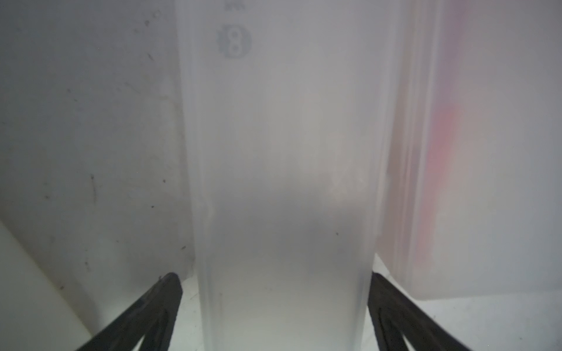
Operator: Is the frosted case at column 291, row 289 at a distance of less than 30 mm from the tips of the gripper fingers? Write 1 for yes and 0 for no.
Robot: 1
